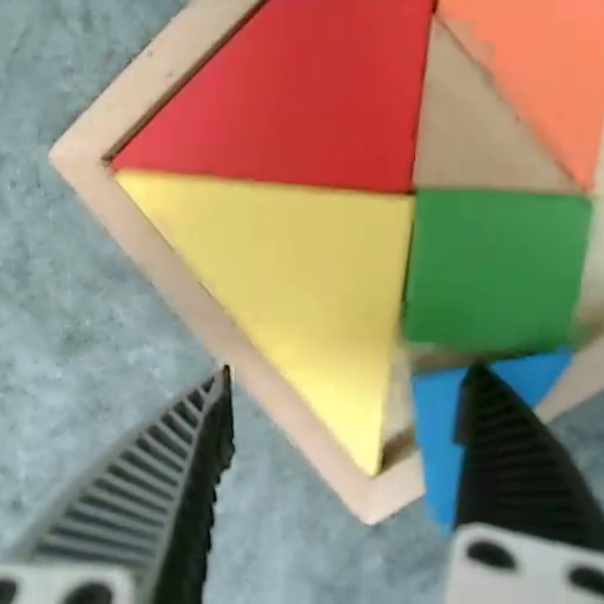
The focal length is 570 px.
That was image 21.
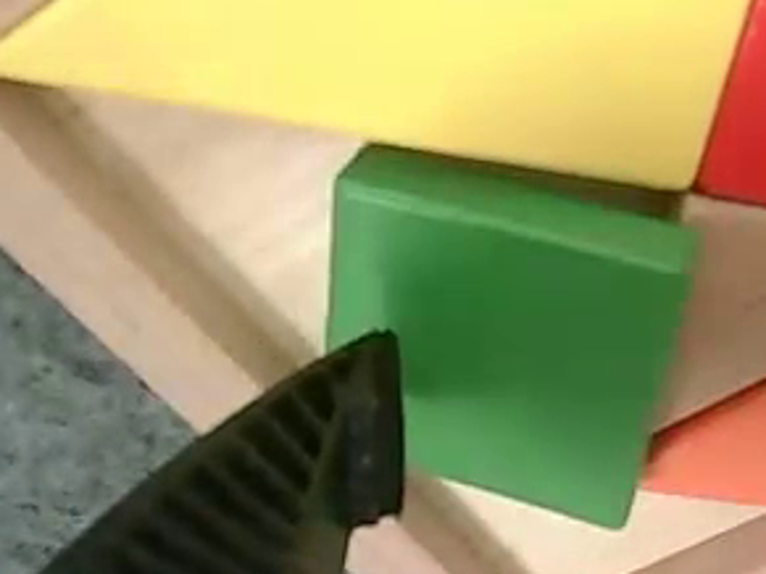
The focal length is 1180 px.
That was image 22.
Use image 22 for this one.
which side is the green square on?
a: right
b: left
a
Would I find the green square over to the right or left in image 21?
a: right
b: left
a
